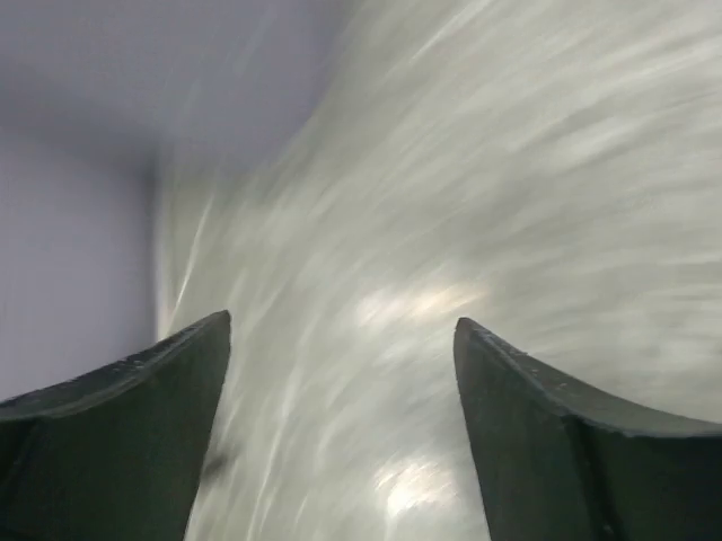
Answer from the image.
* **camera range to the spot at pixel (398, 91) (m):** 0.368
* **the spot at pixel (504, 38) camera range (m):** 0.351
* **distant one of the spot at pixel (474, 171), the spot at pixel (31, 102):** spot at pixel (474, 171)
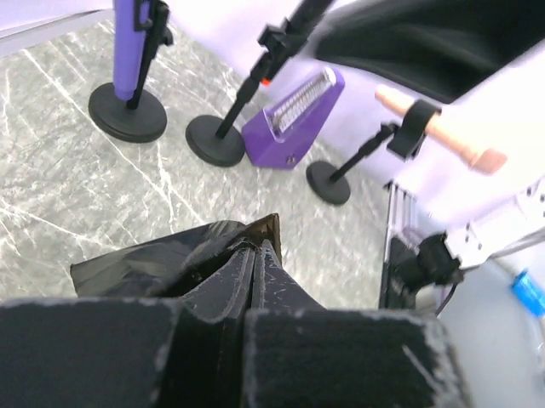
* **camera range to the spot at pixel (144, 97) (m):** 0.539
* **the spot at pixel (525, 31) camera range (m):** 0.127
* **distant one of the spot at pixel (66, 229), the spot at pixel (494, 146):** spot at pixel (494, 146)
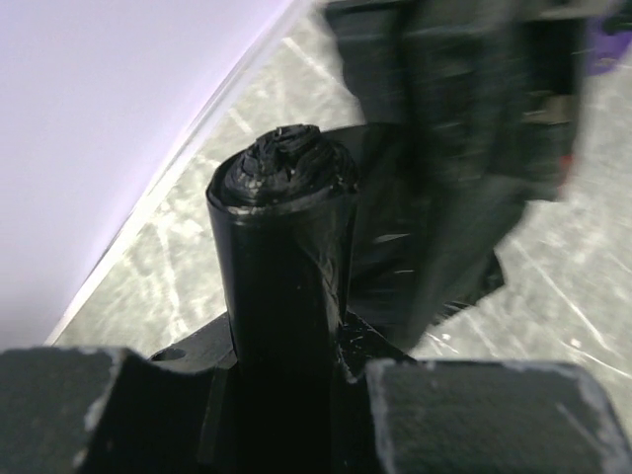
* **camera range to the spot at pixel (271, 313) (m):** 0.074
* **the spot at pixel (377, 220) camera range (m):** 0.139
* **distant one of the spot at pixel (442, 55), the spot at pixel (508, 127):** spot at pixel (508, 127)
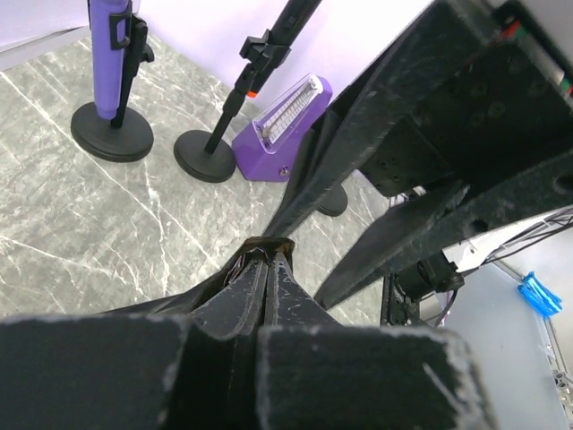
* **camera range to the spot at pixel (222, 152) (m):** 0.623
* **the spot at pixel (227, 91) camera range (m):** 0.766
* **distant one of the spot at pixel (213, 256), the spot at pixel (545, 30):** spot at pixel (213, 256)
